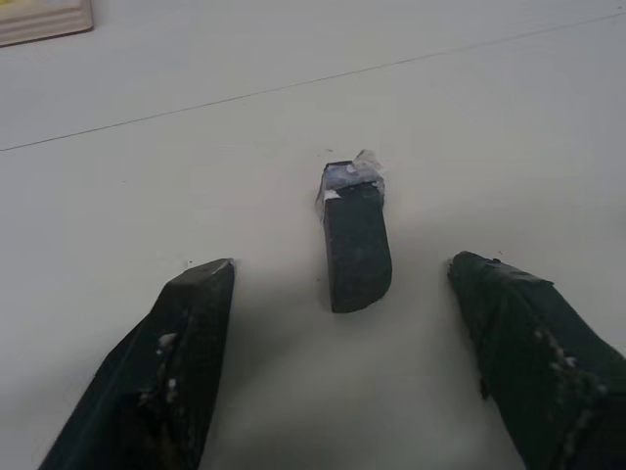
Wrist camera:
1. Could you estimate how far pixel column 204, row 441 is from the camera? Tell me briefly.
I'd estimate 7.8 centimeters.
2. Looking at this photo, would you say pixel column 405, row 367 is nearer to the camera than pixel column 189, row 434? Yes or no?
no
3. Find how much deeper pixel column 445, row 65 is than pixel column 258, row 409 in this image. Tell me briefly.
It's 7.5 centimeters deeper.
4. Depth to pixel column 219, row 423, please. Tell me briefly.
Roughly 8.4 centimeters from the viewpoint.
